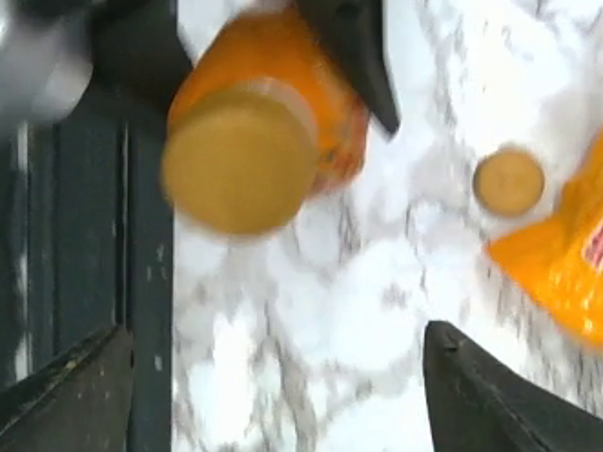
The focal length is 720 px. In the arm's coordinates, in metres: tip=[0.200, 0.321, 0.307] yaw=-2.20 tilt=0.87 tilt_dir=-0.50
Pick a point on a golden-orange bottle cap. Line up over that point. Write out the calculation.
Golden-orange bottle cap: pixel (237, 154)
Going straight down, the gripper lands at: (366, 270)
Error right in the image ≈ -0.016 m
Error up in the image ≈ 0.043 m
Image right, in the arm's axes = (cos(yaw), sin(yaw)) = (cos(-2.20), sin(-2.20)) = (-0.589, -0.808)
Image up, in the arm's axes = (-sin(yaw), cos(yaw)) = (0.808, -0.589)
Move = error right · image right + error up · image up = -0.016 · (-0.589, -0.808) + 0.043 · (0.808, -0.589) = (0.044, -0.012) m
New position = tip + move = (0.200, 0.321) + (0.044, -0.012) = (0.244, 0.309) m
Distance to move = √(0.044² + (-0.012)²) = 0.046 m
Lined up already (within 0.02 m)? 0.046 ≥ 0.02, so no
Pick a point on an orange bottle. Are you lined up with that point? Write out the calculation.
Orange bottle: pixel (266, 121)
Going straight down, the gripper lands at: (366, 270)
Error right in the image ≈ -0.008 m
Error up in the image ≈ 0.051 m
Image right, in the arm's axes = (cos(yaw), sin(yaw)) = (cos(-2.20), sin(-2.20)) = (-0.589, -0.808)
Image up, in the arm's axes = (-sin(yaw), cos(yaw)) = (0.808, -0.589)
Move = error right · image right + error up · image up = -0.008 · (-0.589, -0.808) + 0.051 · (0.808, -0.589) = (0.046, -0.024) m
New position = tip + move = (0.200, 0.321) + (0.046, -0.024) = (0.246, 0.297) m
Distance to move = √(0.046² + (-0.024)²) = 0.052 m
Lined up (within 0.02 m)? 0.052 ≥ 0.02, so no
